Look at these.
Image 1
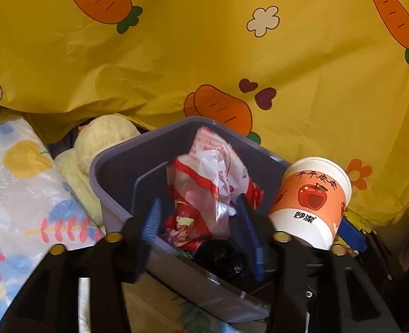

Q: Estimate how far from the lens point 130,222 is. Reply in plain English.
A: Roughly 9.2 cm from the viewpoint.
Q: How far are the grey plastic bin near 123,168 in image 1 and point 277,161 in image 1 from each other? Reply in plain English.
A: I'd say 22.3 cm.
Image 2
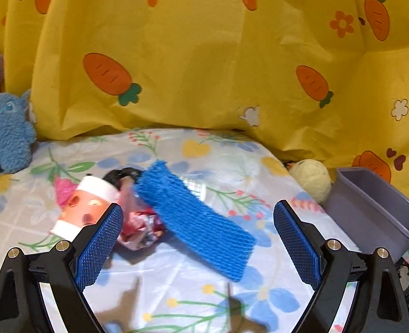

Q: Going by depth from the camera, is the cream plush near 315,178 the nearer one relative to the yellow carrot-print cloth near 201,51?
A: No.
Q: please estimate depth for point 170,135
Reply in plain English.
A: Roughly 46.1 cm from the viewpoint.
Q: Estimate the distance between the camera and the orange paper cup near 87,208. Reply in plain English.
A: 17.7 cm.
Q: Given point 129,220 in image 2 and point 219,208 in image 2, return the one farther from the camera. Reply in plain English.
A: I'd go with point 219,208 in image 2.
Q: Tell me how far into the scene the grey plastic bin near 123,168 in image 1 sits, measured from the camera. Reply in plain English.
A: Close to 20.6 cm.
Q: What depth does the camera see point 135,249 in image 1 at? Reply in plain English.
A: 7.5 cm from the camera.
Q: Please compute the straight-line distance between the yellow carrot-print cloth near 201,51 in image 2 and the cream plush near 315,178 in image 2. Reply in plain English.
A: My estimate is 40.7 cm.
